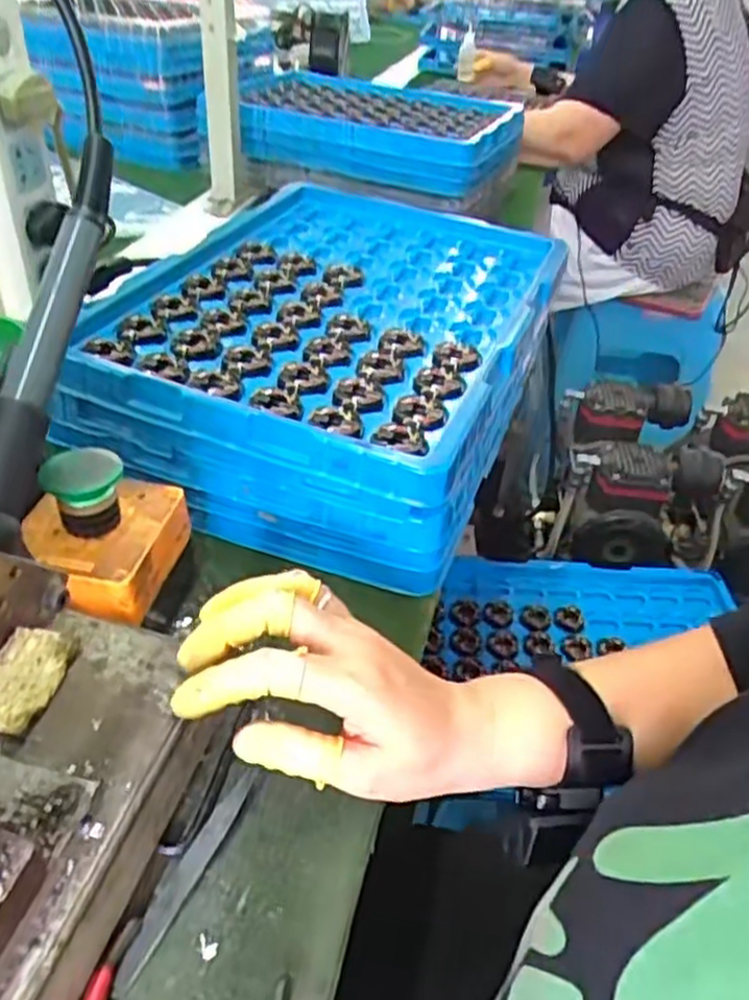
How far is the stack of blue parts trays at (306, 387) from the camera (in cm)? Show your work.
Opposite edges: (79, 314), (500, 444)
Real span ≈ 34.2 cm
Span in the image = sqrt((500 - 79)^2 + (444 - 314)^2) = 441 px
Focal length ≈ 740 px
Distance from the camera = focal length * real span / span in the image = 740 * 34.2 / 441 = 57.4 cm
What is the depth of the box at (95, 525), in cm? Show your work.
Opposite edges: (39, 474), (183, 552)
Real span ≈ 8.3 cm
Span in the image = sqrt((183 - 39)^2 + (552 - 474)^2) = 164 px
Distance from the camera = focal length * real span / span in the image = 740 * 8.3 / 164 = 37.5 cm
